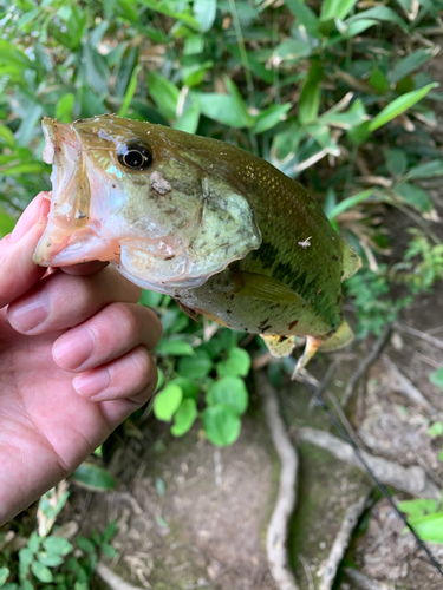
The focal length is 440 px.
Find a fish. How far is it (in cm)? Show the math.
Location: (199, 228)
Endpoints: (45, 152), (352, 334)
Span in pixels = sqrt((352 - 45)^2 + (334 - 152)^2) = 357 px
Actual span: about 19.0 cm
Depth = focal length * actual span / span in pixels = 440 * 19.0 / 357 = 23.4 cm
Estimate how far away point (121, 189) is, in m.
0.220
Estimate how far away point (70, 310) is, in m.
0.274
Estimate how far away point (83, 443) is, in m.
0.319
